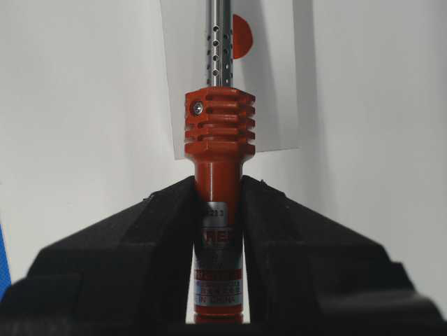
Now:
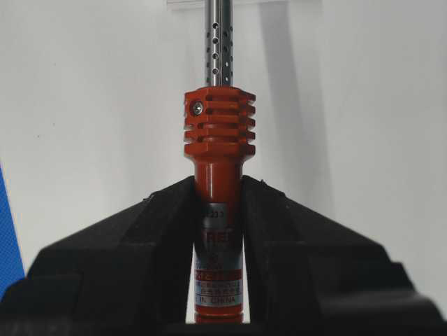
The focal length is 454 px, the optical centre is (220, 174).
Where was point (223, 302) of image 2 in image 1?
moved
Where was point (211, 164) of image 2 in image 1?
moved
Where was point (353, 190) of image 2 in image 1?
hidden
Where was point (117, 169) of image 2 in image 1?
hidden
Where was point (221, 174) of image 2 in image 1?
moved
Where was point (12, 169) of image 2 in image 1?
hidden
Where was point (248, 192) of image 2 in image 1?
on the gripper
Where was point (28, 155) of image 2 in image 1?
hidden
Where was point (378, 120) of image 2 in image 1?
hidden
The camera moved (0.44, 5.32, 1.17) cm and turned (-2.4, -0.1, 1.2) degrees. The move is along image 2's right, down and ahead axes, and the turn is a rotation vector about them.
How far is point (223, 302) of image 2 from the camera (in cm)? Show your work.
Same point in image 1: it moved, so can't triangulate
Estimated depth ≈ 14.4 cm
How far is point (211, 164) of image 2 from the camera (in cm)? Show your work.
Same point in image 1: it moved, so can't triangulate
Estimated depth ≈ 14.9 cm
